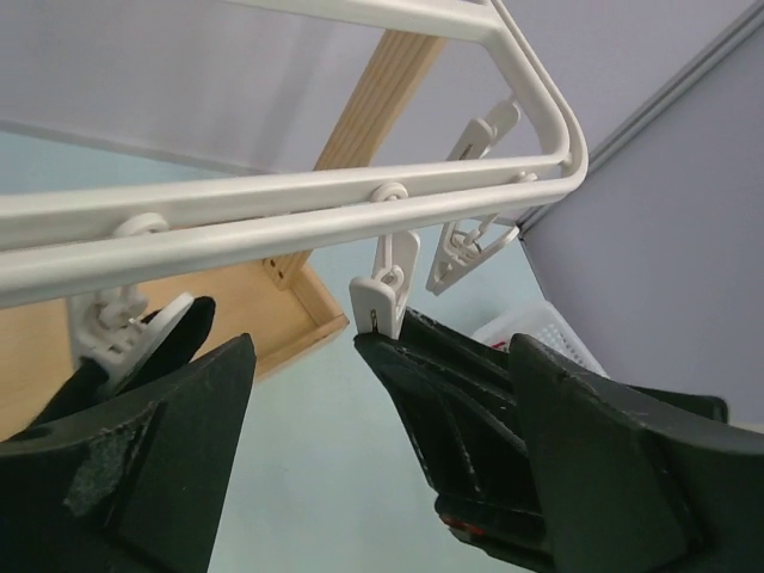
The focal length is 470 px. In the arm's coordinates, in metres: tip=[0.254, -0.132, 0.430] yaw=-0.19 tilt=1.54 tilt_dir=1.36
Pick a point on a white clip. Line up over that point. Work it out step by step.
White clip: at (377, 297)
Spot straight below the gripper: (173, 544)
Gap right in the image ≈ 0.003 m
Gap up in the image ≈ 0.024 m
Image right, in the arm's axes = (cos(yaw), sin(yaw)) = (cos(-0.19), sin(-0.19)) = (0.982, -0.189)
Image up, in the arm's axes = (-sin(yaw), cos(yaw)) = (0.189, 0.982)
Move = gap right × image right + gap up × image up = 0.003 × (0.982, -0.189) + 0.024 × (0.189, 0.982) = (0.007, 0.023) m
New position = tip + move = (0.254, -0.132) + (0.007, 0.023) = (0.261, -0.109) m
Distance to move = √(0.007² + 0.023²) = 0.024 m
Lined up before the move (within 0.02 m)? 0.024 ≥ 0.02, so no
